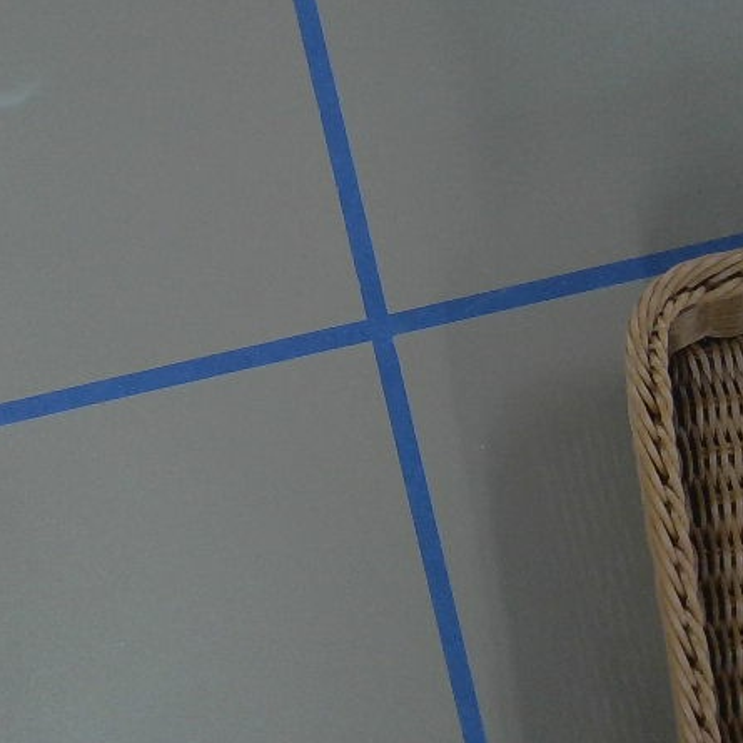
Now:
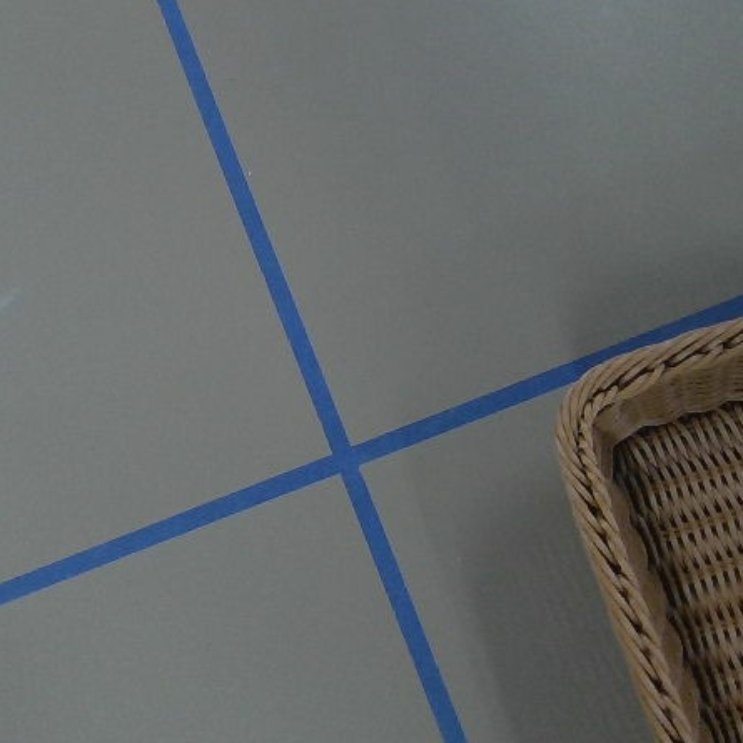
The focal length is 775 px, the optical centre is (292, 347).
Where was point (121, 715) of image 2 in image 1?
[107, 555]
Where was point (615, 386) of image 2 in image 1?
[702, 287]
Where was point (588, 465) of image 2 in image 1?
[657, 366]
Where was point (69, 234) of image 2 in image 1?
[103, 28]
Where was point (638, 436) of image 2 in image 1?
[698, 346]
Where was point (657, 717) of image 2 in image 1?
[675, 631]
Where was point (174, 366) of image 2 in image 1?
[206, 199]
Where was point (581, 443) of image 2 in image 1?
[654, 342]
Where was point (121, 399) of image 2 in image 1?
[143, 227]
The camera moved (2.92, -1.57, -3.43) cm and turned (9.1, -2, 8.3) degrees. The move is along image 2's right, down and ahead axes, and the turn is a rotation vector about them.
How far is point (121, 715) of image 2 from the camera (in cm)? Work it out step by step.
Same point in image 1: (107, 555)
Lens distortion: small
Without the rotation = (107, 555) rotated by (-9.1, 2, -8.3) degrees = (168, 716)
Parallax in x = 168 - 121 = 47 px
Pixels from centre = 168 - 292 = -124 px
Depth = (focal length * move right - pixels from centre * move ahead) / parallax = (775 * 2.92 - (-124) * (-3.43)) / 47 = (2263 - 425.32) / 47 = 1837.68 / 47 = 39.1 cm
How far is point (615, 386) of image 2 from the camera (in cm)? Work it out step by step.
Same point in image 1: (702, 287)
Lens distortion: small
Without the rotation = (702, 287) rotated by (-9.1, 2, -8.3) degrees = (730, 349)
Parallax in x = 730 - 615 = 115 px
Pixels from centre = 730 - 292 = 438 px
Depth = (focal length * move right - pixels from centre * move ahead) / parallax = (775 * 2.92 - 438 * (-3.43)) / 115 = (2263 - (-1502.34)) / 115 = 3765.34 / 115 = 32.7 cm
